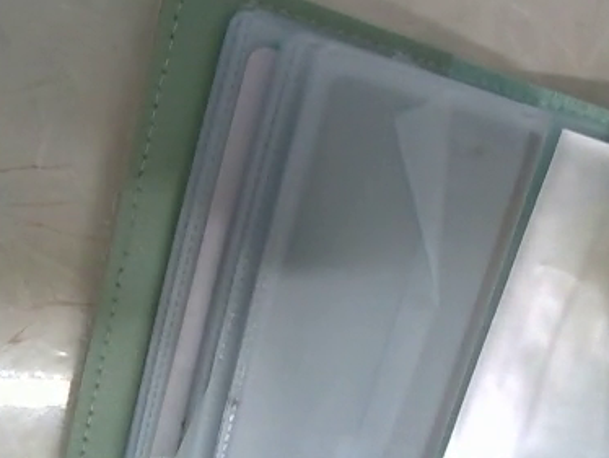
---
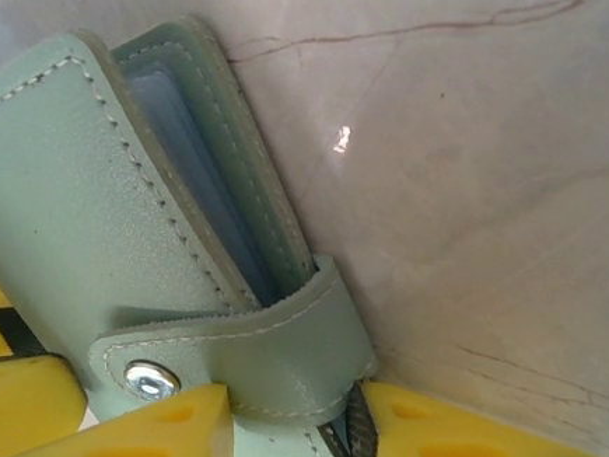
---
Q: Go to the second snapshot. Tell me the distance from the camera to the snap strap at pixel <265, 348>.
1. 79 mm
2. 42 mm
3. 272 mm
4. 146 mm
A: 1
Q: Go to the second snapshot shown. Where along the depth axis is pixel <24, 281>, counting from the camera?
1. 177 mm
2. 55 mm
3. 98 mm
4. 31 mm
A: 3
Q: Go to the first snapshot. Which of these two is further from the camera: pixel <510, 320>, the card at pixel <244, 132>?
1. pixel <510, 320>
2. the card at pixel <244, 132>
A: 1
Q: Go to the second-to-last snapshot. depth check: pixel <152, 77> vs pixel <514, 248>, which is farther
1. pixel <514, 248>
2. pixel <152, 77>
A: 1
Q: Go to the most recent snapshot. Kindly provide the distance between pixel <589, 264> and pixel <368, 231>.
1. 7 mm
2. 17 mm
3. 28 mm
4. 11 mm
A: 3
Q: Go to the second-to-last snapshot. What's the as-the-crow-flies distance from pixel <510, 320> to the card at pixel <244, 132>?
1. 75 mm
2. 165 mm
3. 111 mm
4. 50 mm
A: 1
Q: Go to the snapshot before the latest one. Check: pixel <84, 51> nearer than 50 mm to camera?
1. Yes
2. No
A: 2
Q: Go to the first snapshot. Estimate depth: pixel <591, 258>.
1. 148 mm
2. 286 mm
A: 1
